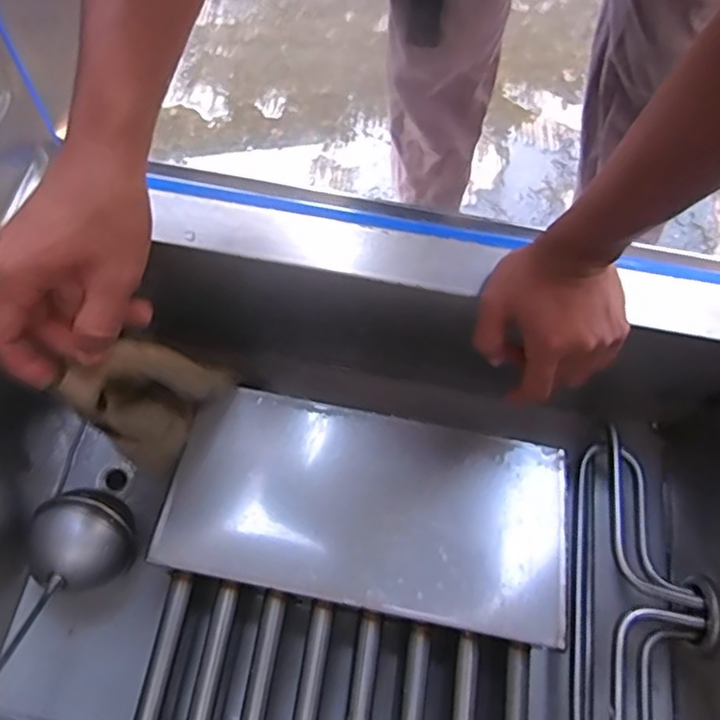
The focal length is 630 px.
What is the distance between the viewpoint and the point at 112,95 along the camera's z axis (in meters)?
0.313

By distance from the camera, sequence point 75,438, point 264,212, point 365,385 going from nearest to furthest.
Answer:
point 264,212, point 75,438, point 365,385

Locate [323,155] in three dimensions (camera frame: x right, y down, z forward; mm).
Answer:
(-71, -389, 1159)

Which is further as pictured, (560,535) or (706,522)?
(706,522)

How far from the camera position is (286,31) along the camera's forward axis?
1276mm

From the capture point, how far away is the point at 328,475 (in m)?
0.570

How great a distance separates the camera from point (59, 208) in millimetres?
320

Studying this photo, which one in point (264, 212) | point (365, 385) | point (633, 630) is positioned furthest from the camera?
point (365, 385)

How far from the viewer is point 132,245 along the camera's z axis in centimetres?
33.3

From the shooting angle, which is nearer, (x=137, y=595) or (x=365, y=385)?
(x=137, y=595)

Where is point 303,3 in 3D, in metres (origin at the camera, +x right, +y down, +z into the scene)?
(-0.124, -0.781, 1.307)

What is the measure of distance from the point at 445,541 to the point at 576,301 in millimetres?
232

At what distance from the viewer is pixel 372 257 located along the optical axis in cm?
50.9

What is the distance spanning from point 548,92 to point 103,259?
3.832ft

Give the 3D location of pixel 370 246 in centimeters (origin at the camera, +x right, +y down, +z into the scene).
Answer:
(0.7, -9.5, 51.3)

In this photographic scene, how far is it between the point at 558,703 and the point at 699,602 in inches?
5.99

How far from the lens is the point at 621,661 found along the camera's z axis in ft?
1.843

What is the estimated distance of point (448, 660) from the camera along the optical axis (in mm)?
532

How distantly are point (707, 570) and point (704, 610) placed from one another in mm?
42

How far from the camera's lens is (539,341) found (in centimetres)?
46.4

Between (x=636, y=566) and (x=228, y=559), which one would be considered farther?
(x=636, y=566)

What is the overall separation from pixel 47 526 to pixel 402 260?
0.376m

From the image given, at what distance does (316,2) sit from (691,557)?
1253 millimetres
